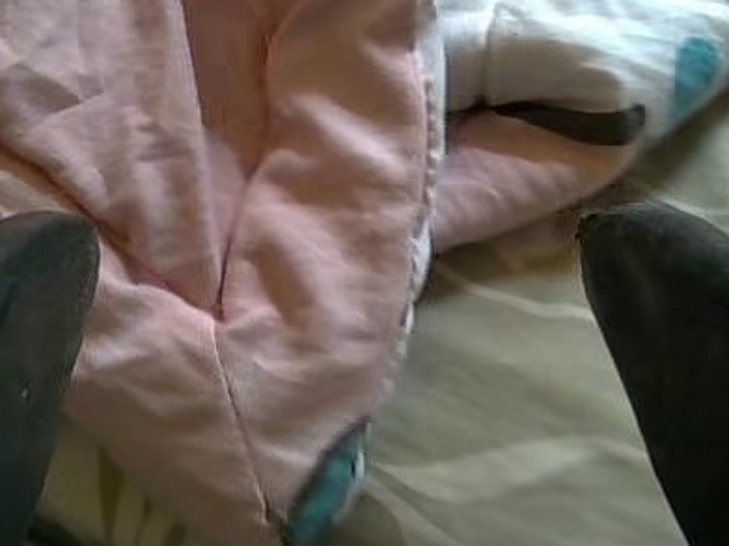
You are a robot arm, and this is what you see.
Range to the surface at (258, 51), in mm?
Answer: Its depth is about 199 millimetres.
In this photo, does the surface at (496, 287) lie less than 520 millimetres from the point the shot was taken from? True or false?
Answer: True
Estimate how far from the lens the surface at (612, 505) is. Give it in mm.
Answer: About 201 millimetres.
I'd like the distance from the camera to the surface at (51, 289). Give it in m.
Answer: Looks like 0.082 metres.
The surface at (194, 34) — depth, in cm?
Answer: It's roughly 19.8 centimetres from the lens.
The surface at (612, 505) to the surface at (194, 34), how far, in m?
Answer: My estimate is 0.167 metres.
